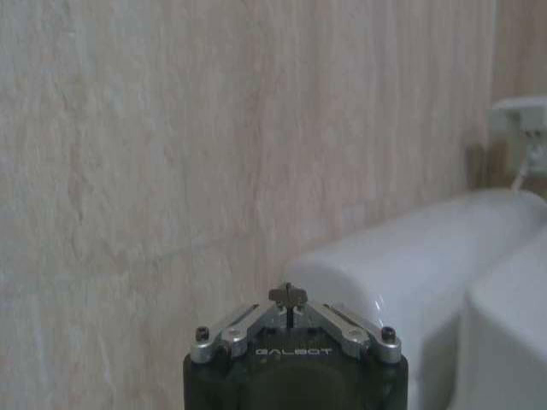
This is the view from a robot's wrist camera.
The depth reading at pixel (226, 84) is 28.5 centimeters.
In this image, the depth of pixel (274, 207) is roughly 33.7 centimeters.
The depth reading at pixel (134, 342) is 25.8 centimeters.
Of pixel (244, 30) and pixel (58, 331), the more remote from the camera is pixel (244, 30).
